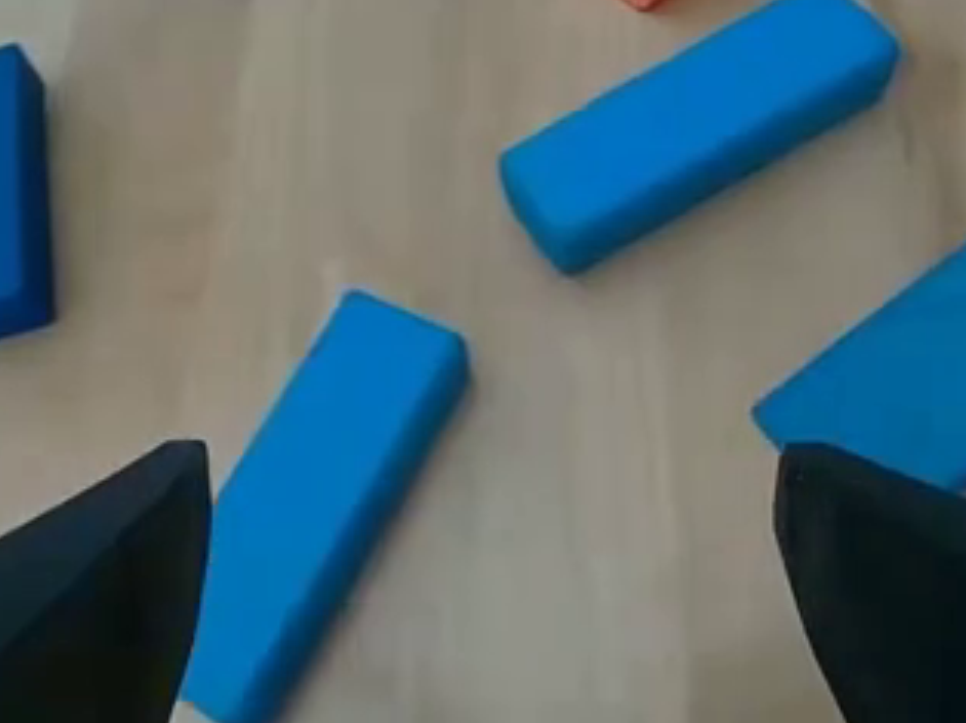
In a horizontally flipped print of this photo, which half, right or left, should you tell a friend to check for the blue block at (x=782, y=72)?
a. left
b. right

a

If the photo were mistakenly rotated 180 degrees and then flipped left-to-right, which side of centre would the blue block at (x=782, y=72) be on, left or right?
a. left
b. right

b

